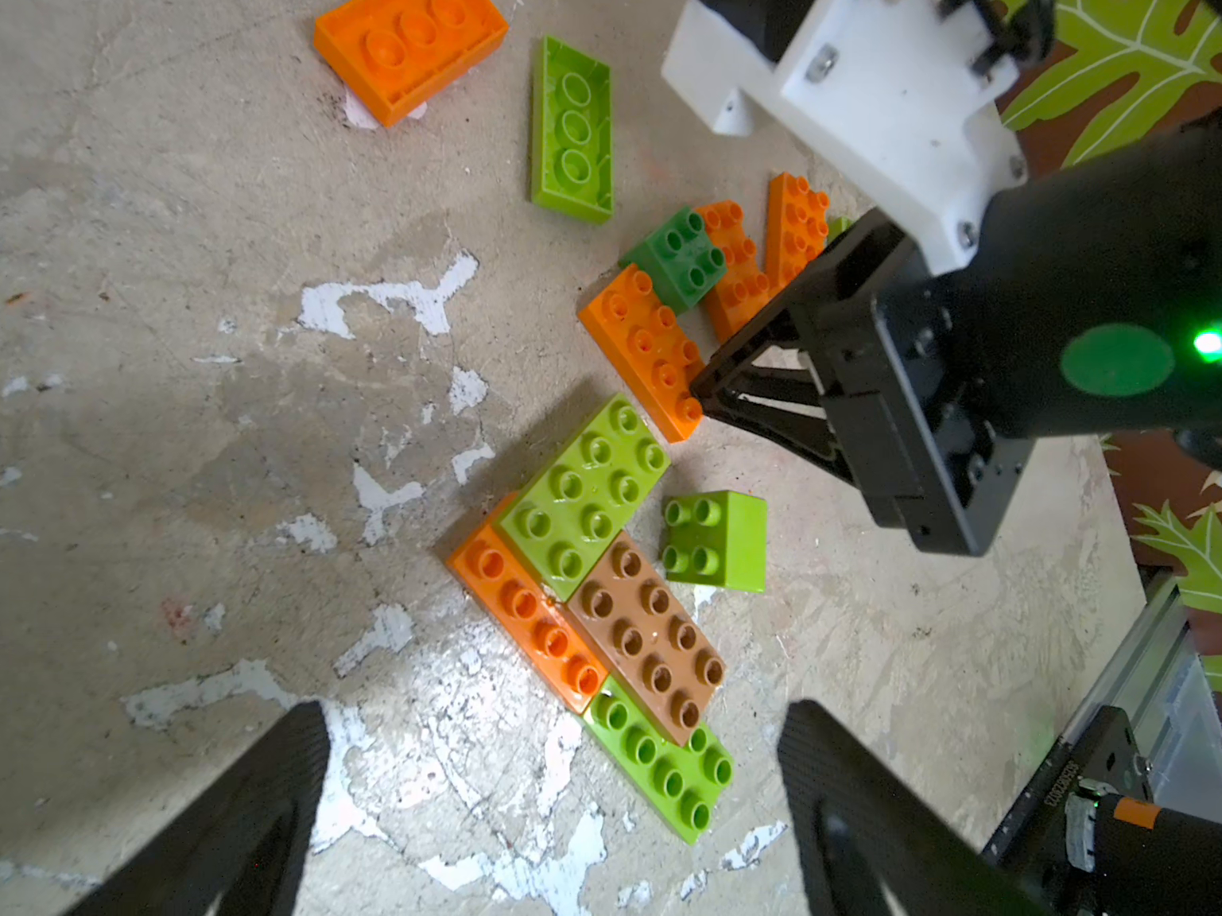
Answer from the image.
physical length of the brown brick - 0.063 m.
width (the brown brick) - 0.033 m.
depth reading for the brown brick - 0.173 m.
